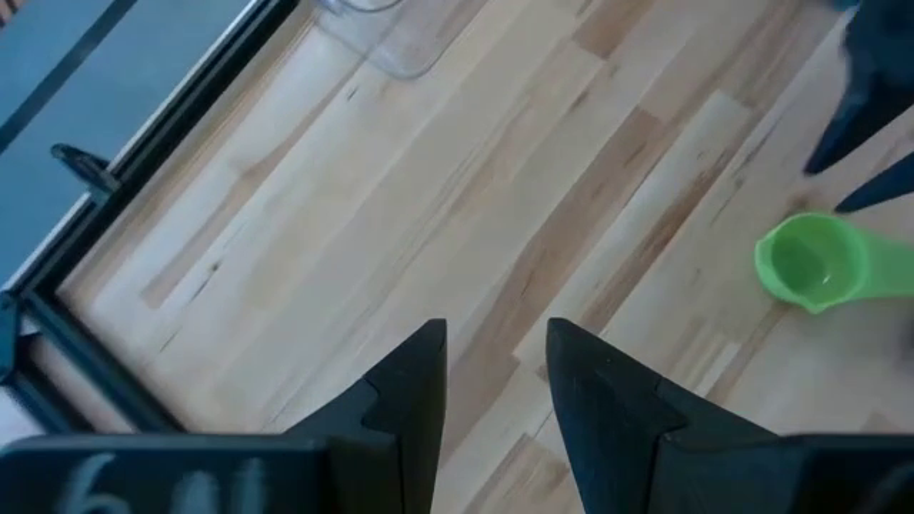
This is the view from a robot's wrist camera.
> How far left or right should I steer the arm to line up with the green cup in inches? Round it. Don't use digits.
ten inches to the right
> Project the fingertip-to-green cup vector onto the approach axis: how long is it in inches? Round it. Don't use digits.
nine inches
